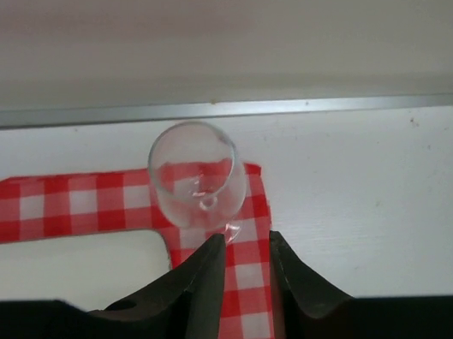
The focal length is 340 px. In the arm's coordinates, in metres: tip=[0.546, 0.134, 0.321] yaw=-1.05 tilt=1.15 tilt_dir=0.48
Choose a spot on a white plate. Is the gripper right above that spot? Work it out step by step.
White plate: at (88, 270)
Going straight down, the gripper lands at: (235, 272)
Error right in the image ≈ -0.168 m
Error up in the image ≈ 0.002 m
Image right, in the arm's axes = (cos(yaw), sin(yaw)) = (cos(-1.05), sin(-1.05)) = (0.498, -0.867)
Image up, in the arm's axes = (-sin(yaw), cos(yaw)) = (0.867, 0.498)
Move = error right × image right + error up × image up = -0.168 × (0.498, -0.867) + 0.002 × (0.867, 0.498) = (-0.082, 0.147) m
New position = tip + move = (0.546, 0.134) + (-0.082, 0.147) = (0.464, 0.281) m
Distance to move = √((-0.082)² + 0.147²) = 0.168 m
Lined up (within 0.02 m)? 0.168 ≥ 0.02, so no
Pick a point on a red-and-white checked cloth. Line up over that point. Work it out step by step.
Red-and-white checked cloth: at (26, 208)
Going straight down, the gripper lands at: (235, 272)
Error right in the image ≈ -0.257 m
Error up in the image ≈ 0.077 m
Image right, in the arm's axes = (cos(yaw), sin(yaw)) = (cos(-1.05), sin(-1.05)) = (0.498, -0.867)
Image up, in the arm's axes = (-sin(yaw), cos(yaw)) = (0.867, 0.498)
Move = error right × image right + error up × image up = -0.257 × (0.498, -0.867) + 0.077 × (0.867, 0.498) = (-0.061, 0.261) m
New position = tip + move = (0.546, 0.134) + (-0.061, 0.261) = (0.485, 0.395) m
Distance to move = √((-0.061)² + 0.261²) = 0.268 m
Lined up to begin with (within 0.02 m)? 0.268 ≥ 0.02, so no
